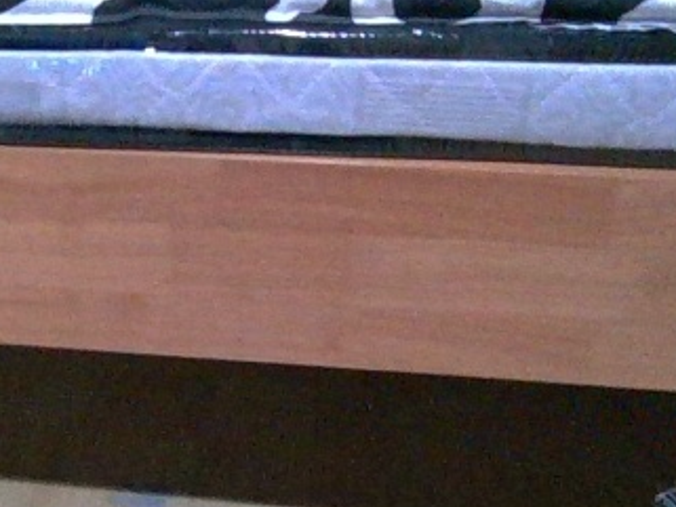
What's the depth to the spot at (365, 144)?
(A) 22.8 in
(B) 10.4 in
A
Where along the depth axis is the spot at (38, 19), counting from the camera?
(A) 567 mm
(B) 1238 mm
A
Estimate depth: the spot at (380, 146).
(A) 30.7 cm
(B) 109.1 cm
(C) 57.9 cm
C
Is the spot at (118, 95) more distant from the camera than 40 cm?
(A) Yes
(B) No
A
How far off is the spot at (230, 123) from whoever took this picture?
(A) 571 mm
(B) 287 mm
A
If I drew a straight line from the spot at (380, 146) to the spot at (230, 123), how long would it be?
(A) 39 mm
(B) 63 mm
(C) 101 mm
C
